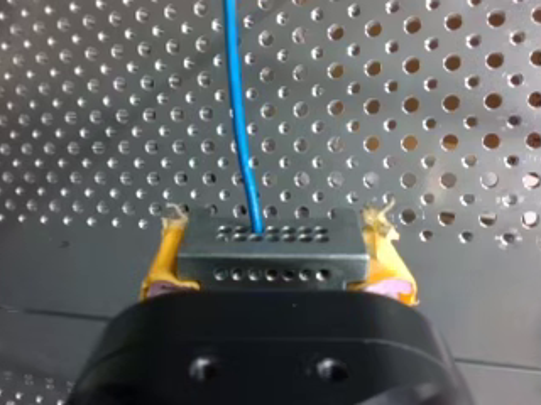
Of the two, the spot at (325, 205) and the spot at (43, 287), which one is farther back? -> the spot at (43, 287)
farther from camera: the spot at (161, 115) than the spot at (523, 351)? Return a boolean. -> true
what is distance of the spot at (315, 194) to the camera
In m, please. -> around 0.298 m
Range to the spot at (256, 255)? In m, please. -> around 0.107 m
How far into the scene is the spot at (387, 66), counting from the camera? In m, please. -> around 0.273 m
dist the spot at (256, 255) to the spot at (523, 351)? In m, please. -> around 0.226 m
Measure the spot at (387, 66) to the spot at (315, 194), straight line. In m, please. -> around 0.082 m
